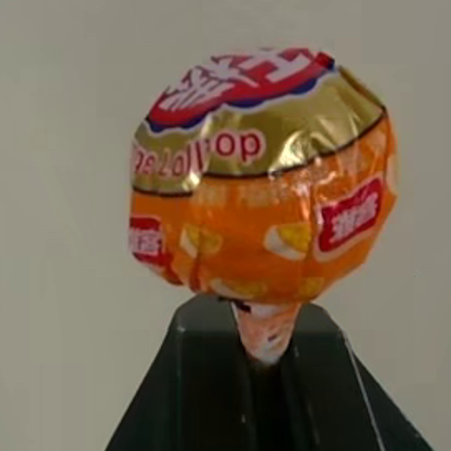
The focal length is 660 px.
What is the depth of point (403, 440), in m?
0.065
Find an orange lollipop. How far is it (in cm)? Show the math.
Location: (261, 178)
Edge pixels: (131, 176), (393, 176)
Apparent span = 393 − 131 = 262 px
Real span ≈ 2.8 cm
Distance = focal length × real span ÷ apparent span = 660 × 2.8 ÷ 262 = 7.1 cm
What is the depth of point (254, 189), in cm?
6.5
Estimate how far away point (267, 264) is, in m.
0.066
